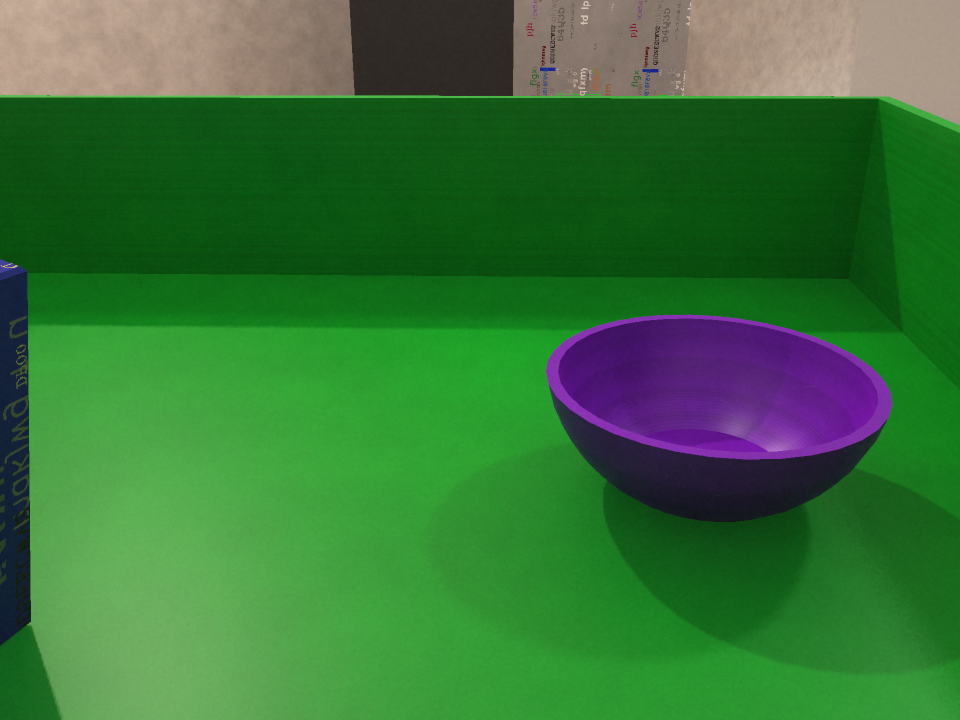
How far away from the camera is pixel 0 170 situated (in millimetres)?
375

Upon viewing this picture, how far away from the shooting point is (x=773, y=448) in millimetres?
244

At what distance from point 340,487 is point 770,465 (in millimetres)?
106

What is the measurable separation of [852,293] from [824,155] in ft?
0.180

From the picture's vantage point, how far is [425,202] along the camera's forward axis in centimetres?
37.4

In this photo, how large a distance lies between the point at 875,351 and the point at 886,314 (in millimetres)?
36

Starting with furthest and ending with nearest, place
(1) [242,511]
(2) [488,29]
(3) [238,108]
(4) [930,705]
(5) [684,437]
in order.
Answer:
(2) [488,29]
(3) [238,108]
(5) [684,437]
(1) [242,511]
(4) [930,705]

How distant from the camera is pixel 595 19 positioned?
1777mm

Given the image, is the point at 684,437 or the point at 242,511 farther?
the point at 684,437

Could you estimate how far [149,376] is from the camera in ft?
0.977

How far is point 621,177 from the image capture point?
1.207ft

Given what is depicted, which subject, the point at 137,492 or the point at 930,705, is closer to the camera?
the point at 930,705

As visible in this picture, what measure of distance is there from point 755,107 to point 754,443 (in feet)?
0.534

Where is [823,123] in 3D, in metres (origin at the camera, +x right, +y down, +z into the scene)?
(0.132, -0.091, 0.357)

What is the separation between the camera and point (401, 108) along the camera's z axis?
360mm

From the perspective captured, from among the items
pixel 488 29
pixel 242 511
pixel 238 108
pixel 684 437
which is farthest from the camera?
pixel 488 29

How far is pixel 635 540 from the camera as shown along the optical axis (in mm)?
215

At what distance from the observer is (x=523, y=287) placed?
374 millimetres

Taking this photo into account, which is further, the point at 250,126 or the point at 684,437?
the point at 250,126

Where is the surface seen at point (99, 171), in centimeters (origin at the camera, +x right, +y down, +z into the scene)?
(-15.3, -7.6, 37.3)

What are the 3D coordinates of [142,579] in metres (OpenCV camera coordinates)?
(-0.073, 0.048, 0.203)

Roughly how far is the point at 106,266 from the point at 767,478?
0.299 metres

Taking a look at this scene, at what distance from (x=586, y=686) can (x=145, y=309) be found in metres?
0.245
